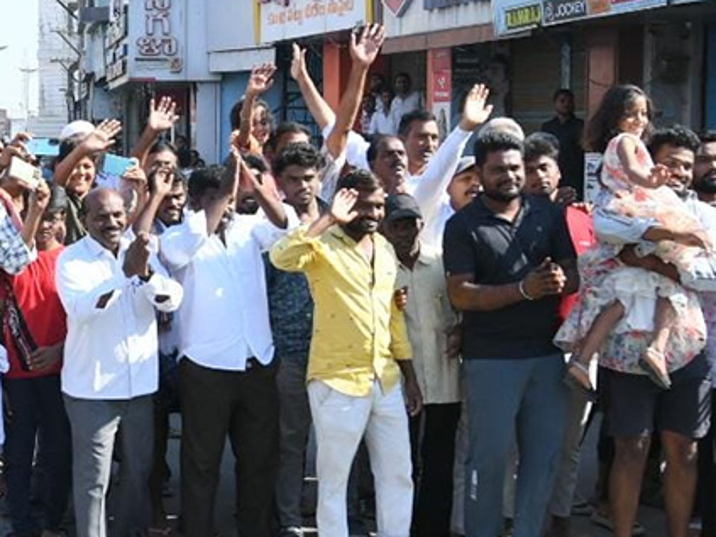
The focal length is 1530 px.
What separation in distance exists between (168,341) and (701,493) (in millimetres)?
2362

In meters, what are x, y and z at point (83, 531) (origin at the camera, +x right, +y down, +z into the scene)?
(-1.05, 1.01, 5.81)

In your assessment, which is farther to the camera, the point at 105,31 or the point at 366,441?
the point at 105,31

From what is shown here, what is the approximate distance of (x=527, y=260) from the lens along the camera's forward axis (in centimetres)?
601

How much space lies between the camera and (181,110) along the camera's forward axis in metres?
35.5

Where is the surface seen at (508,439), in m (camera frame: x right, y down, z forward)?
(0.58, 0.67, 6.17)

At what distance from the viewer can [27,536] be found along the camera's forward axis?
610 centimetres

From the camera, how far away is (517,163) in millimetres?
6022

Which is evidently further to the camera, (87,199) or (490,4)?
(490,4)

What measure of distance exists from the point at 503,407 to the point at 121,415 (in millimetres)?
1494

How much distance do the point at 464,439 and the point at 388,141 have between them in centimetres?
145

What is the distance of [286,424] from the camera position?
632cm

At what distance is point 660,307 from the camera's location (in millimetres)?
5962

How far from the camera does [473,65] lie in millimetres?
19506

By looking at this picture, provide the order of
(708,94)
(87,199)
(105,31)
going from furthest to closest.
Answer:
(105,31)
(708,94)
(87,199)

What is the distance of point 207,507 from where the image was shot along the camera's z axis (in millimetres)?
6080

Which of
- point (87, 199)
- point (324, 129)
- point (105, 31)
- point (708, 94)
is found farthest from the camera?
point (105, 31)

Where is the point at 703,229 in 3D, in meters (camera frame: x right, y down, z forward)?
(1.25, -0.14, 5.89)

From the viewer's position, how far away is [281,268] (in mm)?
5816

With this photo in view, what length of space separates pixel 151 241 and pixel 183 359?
0.50m

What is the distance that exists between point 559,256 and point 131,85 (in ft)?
105

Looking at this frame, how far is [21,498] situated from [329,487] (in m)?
1.29
